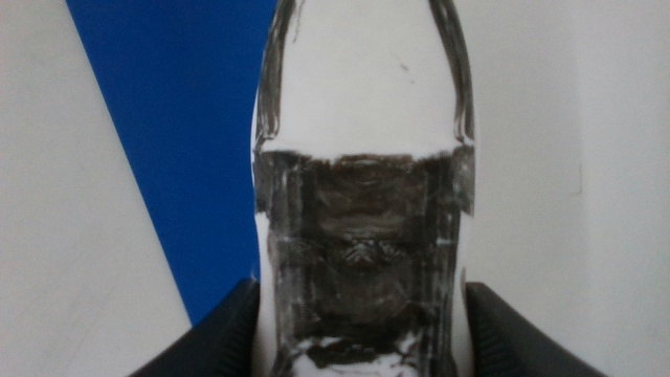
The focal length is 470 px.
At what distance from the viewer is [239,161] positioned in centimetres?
19.4

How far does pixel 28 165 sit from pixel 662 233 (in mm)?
286

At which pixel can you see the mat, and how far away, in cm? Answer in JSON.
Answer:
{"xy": [179, 136], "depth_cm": 18.8}

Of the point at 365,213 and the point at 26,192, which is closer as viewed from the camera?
the point at 365,213

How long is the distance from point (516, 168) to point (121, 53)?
0.563ft

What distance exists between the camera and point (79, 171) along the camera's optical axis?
18.5 centimetres

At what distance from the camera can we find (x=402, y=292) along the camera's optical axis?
8.4 centimetres

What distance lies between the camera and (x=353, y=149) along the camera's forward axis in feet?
0.288

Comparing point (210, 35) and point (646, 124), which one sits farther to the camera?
point (646, 124)

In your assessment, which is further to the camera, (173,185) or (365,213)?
(173,185)

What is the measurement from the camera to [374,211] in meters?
0.086

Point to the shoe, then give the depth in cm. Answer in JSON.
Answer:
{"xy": [360, 209], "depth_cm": 8.6}

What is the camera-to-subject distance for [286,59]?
0.093 meters

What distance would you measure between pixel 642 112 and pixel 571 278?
0.274 feet

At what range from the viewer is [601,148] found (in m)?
0.218

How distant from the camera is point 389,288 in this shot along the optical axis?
8.5 cm

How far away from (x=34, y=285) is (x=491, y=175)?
0.647ft

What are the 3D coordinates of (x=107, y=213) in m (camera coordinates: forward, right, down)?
(0.190, -0.088, 0.009)

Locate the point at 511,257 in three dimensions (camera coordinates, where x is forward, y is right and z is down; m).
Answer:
(0.224, 0.087, 0.031)
